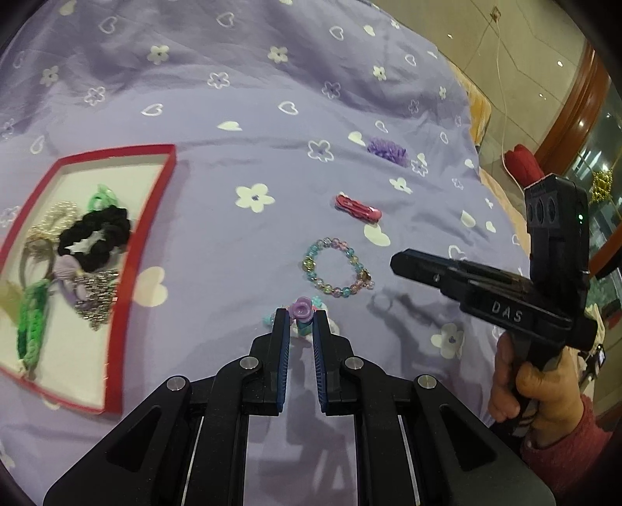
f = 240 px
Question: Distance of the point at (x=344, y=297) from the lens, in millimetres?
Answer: roughly 208 mm

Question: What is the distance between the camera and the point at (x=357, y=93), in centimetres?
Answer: roughly 44.8 cm

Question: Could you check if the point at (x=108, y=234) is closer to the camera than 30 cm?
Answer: yes

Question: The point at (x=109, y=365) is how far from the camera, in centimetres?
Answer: roughly 10.4 cm

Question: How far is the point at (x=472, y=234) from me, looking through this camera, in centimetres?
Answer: roughly 35.0 cm

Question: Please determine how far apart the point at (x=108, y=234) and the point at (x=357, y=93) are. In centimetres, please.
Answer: roughly 54.4 cm

